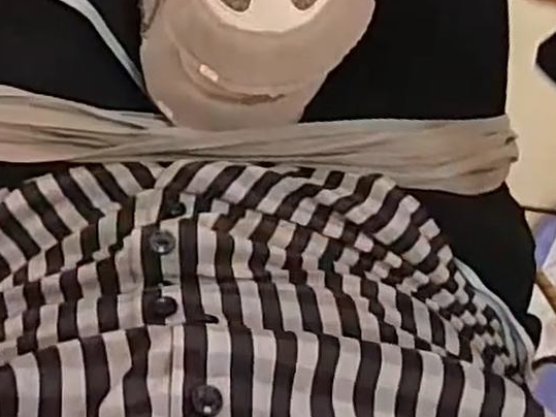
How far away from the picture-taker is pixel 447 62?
440 millimetres

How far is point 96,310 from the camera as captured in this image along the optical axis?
32.3cm

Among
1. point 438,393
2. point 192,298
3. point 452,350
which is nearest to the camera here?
point 438,393

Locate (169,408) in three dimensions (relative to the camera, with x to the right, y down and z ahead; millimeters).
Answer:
(-36, 66, 247)

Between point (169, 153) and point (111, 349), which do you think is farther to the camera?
point (169, 153)

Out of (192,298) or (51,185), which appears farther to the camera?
(51,185)

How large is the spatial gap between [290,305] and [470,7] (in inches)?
8.64

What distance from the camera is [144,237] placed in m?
0.338

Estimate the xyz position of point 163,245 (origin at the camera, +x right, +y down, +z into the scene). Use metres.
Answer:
(-0.052, 0.017, 0.334)

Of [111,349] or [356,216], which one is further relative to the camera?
[356,216]

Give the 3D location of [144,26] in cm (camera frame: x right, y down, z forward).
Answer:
(-7.3, -9.9, 40.0)

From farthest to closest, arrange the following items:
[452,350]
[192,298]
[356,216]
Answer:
[356,216] → [452,350] → [192,298]

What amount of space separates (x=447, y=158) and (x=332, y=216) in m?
0.090

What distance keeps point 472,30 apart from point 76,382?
0.308 meters

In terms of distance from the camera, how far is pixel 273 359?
271mm

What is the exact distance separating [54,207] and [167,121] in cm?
7.6

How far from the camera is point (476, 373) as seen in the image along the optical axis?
29.5cm

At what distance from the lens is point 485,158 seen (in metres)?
0.440

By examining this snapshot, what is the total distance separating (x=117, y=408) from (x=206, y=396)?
3.1cm

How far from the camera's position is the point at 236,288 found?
332 mm

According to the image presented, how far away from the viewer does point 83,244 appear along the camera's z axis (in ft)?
1.192

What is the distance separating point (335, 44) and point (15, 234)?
18.7 cm

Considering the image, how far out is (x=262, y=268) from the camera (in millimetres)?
353
